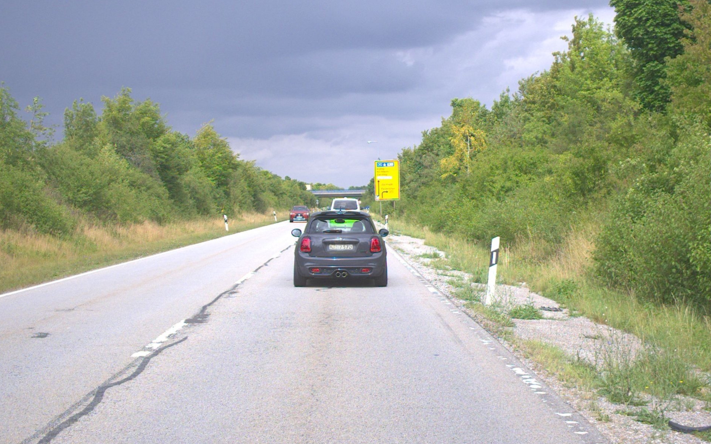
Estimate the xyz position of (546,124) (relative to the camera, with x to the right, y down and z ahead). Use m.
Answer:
(7.68, -3.90, 51.04)

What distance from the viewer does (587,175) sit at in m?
35.4

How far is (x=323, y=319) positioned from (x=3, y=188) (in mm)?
24895

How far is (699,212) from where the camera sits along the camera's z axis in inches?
688

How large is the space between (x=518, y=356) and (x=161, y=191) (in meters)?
59.3

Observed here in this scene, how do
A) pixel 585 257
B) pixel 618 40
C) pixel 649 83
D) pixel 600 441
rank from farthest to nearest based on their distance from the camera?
pixel 618 40, pixel 649 83, pixel 585 257, pixel 600 441

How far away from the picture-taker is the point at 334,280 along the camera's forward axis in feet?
73.5

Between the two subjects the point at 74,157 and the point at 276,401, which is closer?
the point at 276,401

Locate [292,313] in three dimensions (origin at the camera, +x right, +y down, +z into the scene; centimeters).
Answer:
(-89, 127, 1783)

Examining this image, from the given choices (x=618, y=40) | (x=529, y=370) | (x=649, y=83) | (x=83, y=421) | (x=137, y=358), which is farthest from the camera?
(x=618, y=40)

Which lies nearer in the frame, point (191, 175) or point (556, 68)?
point (556, 68)

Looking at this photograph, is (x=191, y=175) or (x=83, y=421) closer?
(x=83, y=421)

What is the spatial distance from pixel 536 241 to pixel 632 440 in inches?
1130

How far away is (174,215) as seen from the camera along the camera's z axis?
224 ft

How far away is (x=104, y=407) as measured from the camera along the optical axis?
31.3 feet

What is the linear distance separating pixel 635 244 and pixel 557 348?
7850 millimetres

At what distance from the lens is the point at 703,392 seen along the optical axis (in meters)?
10.6

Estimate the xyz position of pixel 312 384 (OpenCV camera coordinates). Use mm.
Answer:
(-363, 1364, 10734)

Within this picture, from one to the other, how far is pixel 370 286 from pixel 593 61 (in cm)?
2649

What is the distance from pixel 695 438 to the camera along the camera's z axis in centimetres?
837

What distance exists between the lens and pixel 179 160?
7841cm

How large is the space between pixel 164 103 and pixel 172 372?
214 feet

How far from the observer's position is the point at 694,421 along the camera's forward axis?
30.3 feet
